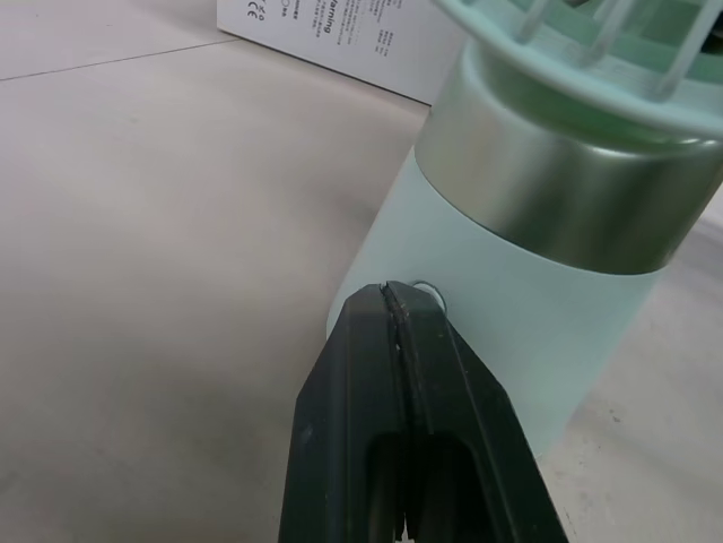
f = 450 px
Prompt: Which is farther away in this picture, pixel (443,171) or pixel (395,52)?
Response: pixel (395,52)

Prompt: How far into the scene is pixel (578,241), counting from the camera, in cm?
Response: 8.3

Prompt: How far back from the lens is pixel (151,364), in cm?
Response: 10.7

